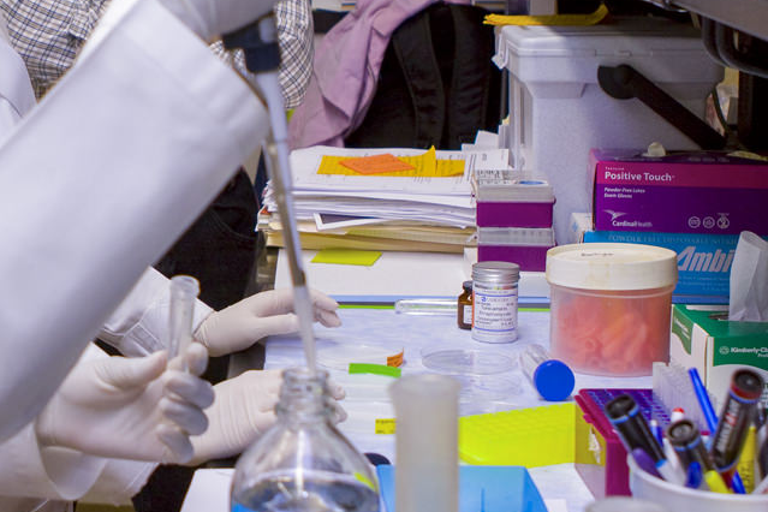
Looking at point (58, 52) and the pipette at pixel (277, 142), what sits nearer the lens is the pipette at pixel (277, 142).
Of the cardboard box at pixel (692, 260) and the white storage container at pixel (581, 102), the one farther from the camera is the white storage container.
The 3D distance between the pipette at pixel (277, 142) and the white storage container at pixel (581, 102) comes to 1.35 meters.
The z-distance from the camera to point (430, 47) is 3.80 meters.
